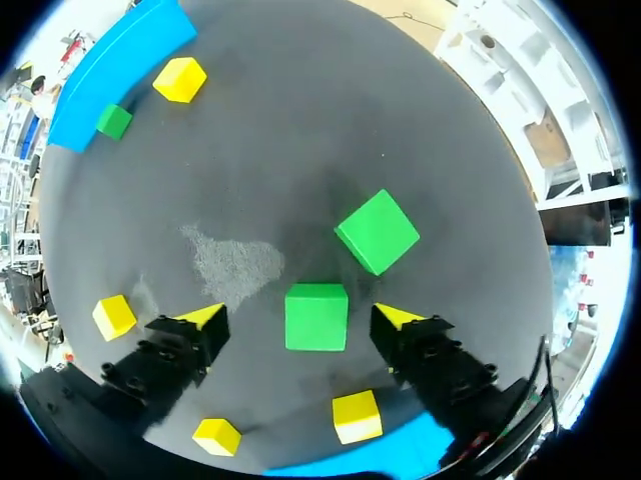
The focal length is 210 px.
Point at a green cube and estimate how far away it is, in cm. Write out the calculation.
Position in the image: (315, 317)
Edges: (284, 317), (348, 317)
Size in pixels = 348 - 284 = 64 px
Real size ≈ 2.9 cm
Depth = focal length * real size / size in pixels = 210 * 2.9 / 64 = 9.5 cm
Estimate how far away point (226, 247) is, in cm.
12.5
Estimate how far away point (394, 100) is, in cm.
11.7
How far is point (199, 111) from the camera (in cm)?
12.9
